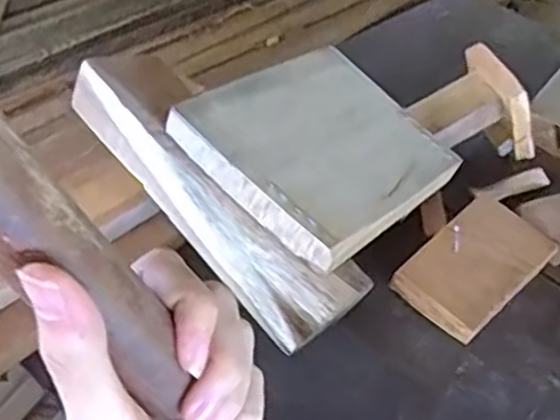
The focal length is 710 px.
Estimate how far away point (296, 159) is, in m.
0.489
